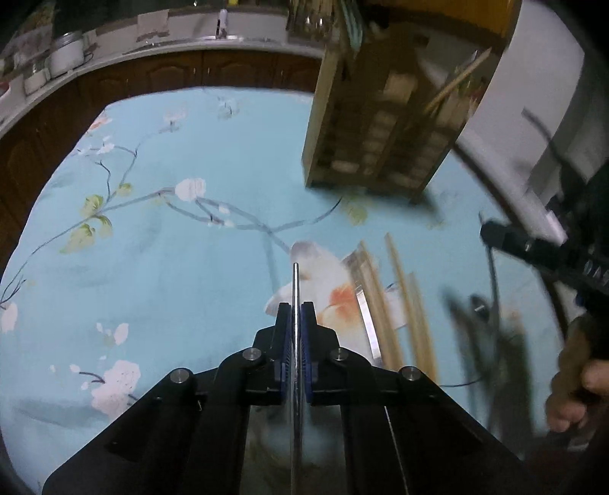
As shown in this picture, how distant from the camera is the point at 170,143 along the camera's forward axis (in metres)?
0.239

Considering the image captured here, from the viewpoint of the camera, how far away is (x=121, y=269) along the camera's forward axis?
0.141 meters

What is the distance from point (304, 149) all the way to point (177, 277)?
195mm

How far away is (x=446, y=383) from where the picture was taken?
0.138 metres

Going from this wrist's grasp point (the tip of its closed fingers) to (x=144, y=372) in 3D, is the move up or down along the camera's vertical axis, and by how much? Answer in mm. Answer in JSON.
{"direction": "down", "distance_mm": 39}

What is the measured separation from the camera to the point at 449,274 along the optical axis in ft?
0.674

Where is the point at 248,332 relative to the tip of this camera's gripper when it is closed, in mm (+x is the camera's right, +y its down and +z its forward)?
(-28, 17, 9)

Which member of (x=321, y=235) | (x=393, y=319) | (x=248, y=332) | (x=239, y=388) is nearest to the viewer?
(x=239, y=388)

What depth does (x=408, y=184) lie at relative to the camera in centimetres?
23.6

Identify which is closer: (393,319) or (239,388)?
(239,388)

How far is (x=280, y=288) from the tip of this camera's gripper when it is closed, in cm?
3.4

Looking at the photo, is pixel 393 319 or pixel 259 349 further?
pixel 393 319

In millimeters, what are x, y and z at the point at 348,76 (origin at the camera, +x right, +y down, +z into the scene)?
(43, -134, 142)

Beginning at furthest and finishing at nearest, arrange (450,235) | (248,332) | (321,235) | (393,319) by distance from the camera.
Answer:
(450,235), (321,235), (393,319), (248,332)

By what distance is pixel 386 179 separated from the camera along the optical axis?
231mm

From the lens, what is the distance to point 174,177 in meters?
0.206

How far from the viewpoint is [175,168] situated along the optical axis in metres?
0.214

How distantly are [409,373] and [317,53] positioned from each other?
4.119 ft

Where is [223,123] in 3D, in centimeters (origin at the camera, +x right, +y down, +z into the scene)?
(-9.8, -17.9, 28.6)

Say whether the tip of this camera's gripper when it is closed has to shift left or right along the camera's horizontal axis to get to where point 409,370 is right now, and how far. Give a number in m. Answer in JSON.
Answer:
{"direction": "right", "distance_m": 0.041}

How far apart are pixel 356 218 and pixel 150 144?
260 mm

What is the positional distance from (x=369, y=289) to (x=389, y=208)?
0.111m

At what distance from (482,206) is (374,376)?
0.431 metres

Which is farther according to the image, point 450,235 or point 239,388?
point 450,235

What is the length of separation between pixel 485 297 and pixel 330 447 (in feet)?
0.751

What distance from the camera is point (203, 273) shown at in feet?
0.511

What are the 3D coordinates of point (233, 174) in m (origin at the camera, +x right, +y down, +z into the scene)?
(-0.060, -0.077, 0.223)
